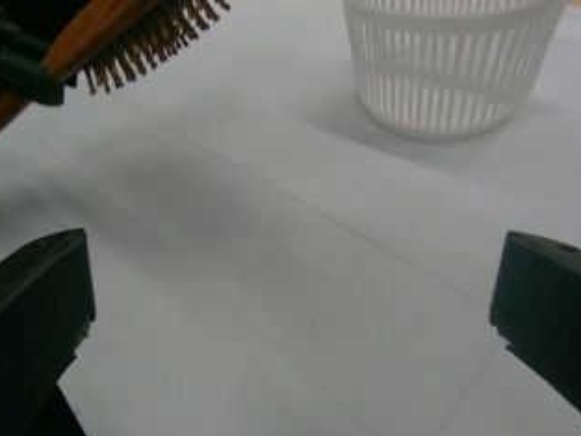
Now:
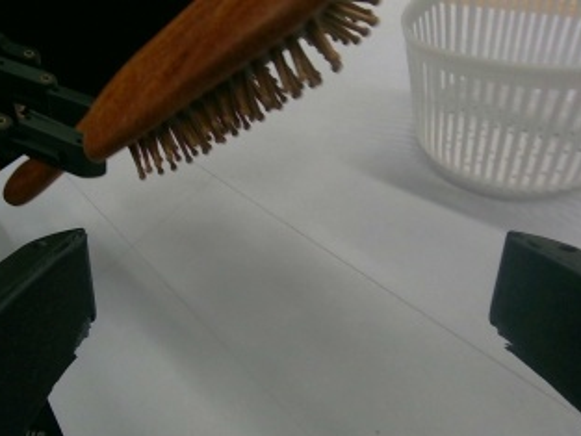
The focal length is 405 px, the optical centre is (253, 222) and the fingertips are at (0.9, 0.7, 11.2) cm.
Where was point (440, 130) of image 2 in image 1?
[374, 82]
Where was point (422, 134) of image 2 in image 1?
[361, 89]
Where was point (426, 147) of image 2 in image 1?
[363, 98]
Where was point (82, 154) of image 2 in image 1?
[46, 81]
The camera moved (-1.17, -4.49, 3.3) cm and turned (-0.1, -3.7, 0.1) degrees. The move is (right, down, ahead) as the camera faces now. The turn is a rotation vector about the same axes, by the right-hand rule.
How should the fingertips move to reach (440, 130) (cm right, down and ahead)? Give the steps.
In image 1: (374, 82)
Lens distortion: small
Without the rotation = (374, 82) rotated by (0.1, 3.7, -0.1) degrees = (403, 78)
Shift in y = 78 - 130 = -52 px
Pixels from centre = 78 - 222 = -144 px
Depth = (focal length * move down - pixels from centre * move ahead) / shift = (405 * (-4.49) - (-144) * 3.3) / (-52) = (-1818.45 - (-475.2)) / (-52) = -1343.25 / (-52) = 25.8 cm
Right of the camera = (x - centre x) * depth / focal length = (440 - 253) * 25.8 / 405 = 11.9 cm
Down from the camera = (y - centre y) * depth / focal length = (130 - 222) * 25.8 / 405 = -5.9 cm
Offset = (right, down, depth) - fingertips = (11.9, -5.9, 25.8) - (0.9, 0.7, 11.2) = (11.0, -6.6, 14.6) cm
Between the fingers? no
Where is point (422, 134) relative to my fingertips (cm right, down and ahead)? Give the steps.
In image 1: (361, 89)
Lens distortion: small
Without the rotation = (361, 89) rotated by (0.1, 3.7, -0.1) degrees = (389, 85)
Shift in y = 85 - 134 = -49 px
Pixels from centre = 85 - 222 = -137 px
Depth = (focal length * move down - pixels from centre * move ahead) / shift = (405 * (-4.49) - (-137) * 3.3) / (-49) = (-1818.45 - (-452.1)) / (-49) = -1366.35 / (-49) = 27.9 cm
Right of the camera = (x - centre x) * depth / focal length = (422 - 253) * 27.9 / 405 = 11.6 cm
Down from the camera = (y - centre y) * depth / focal length = (134 - 222) * 27.9 / 405 = -6.1 cm
Offset = (right, down, depth) - fingertips = (11.6, -6.1, 27.9) - (0.9, 0.7, 11.2) = (10.7, -6.8, 16.7) cm
Between the fingers? no
